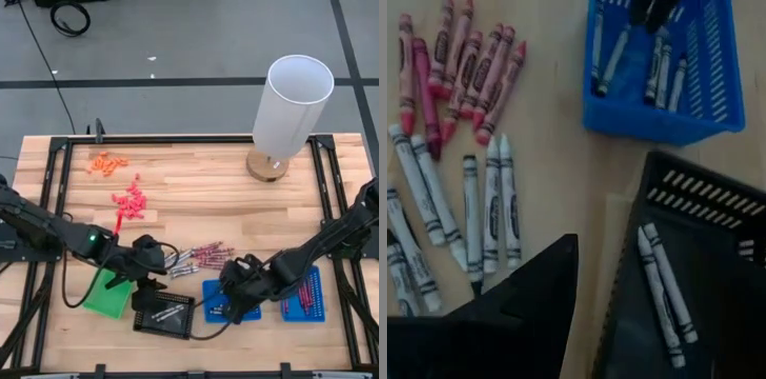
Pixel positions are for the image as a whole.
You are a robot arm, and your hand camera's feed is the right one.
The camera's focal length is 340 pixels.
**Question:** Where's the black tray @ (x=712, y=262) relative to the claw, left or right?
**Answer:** Right!

